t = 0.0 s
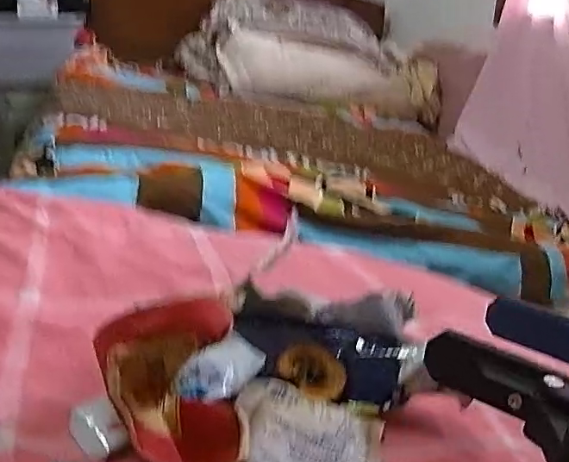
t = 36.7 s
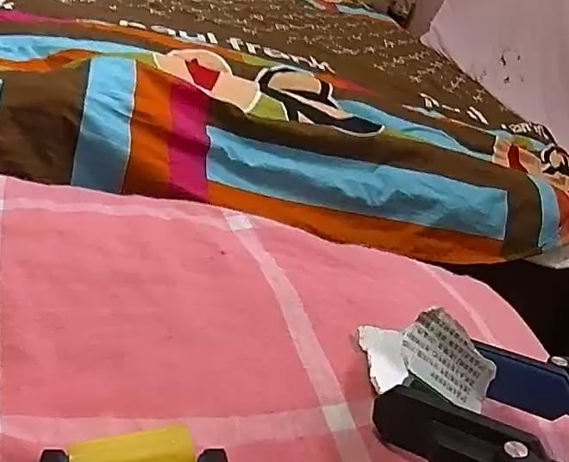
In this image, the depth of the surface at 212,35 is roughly 94.6 cm.
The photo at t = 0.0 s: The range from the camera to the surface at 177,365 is 15.5 cm.
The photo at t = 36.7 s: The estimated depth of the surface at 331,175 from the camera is 54.3 cm.
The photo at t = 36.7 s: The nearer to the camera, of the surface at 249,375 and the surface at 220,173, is the surface at 249,375.
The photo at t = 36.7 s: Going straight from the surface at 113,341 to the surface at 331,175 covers 41.6 cm.
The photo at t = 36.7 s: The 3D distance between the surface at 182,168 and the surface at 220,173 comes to 4.0 cm.
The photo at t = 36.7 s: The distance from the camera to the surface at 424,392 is 15.6 cm.
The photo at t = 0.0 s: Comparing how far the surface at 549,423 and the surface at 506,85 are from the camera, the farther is the surface at 506,85.
